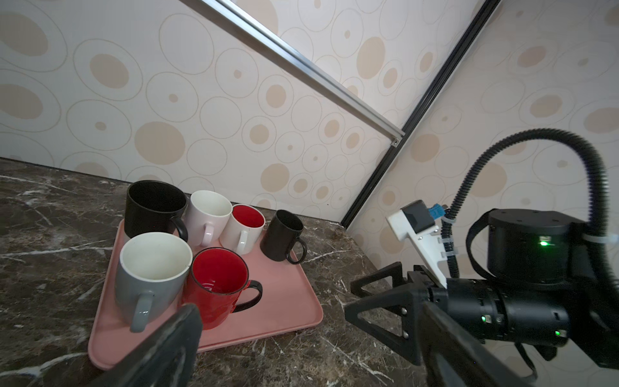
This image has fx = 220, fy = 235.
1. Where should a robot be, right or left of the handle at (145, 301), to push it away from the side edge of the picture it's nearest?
Left.
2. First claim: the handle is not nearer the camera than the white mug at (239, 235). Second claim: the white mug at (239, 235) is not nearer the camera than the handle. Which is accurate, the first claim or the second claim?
The second claim.
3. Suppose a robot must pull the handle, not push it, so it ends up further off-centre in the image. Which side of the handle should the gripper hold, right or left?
Left.
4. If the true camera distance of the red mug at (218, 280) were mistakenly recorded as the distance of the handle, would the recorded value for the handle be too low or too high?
Too high.
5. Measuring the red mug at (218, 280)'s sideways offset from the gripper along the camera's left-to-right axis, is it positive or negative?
Negative.
